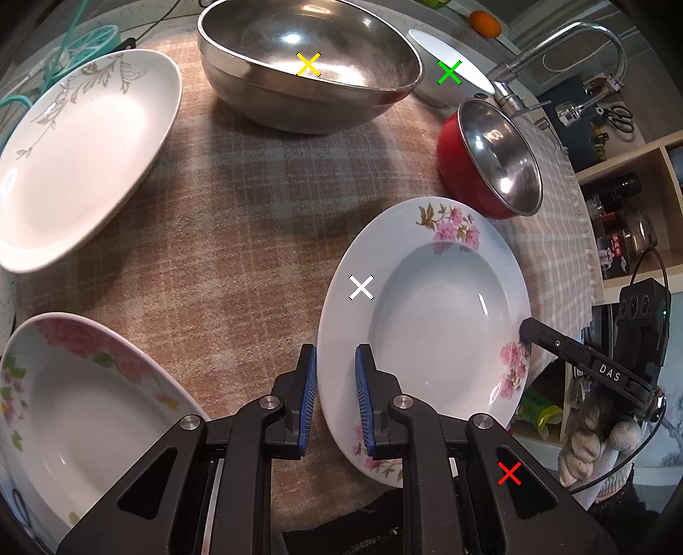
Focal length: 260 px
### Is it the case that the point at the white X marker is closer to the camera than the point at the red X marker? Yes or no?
No

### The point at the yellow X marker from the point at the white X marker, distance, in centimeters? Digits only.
17.1

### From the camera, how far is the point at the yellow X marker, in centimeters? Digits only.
14.6

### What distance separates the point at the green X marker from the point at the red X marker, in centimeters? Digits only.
26.9

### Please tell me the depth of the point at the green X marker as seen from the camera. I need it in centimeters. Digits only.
15.9

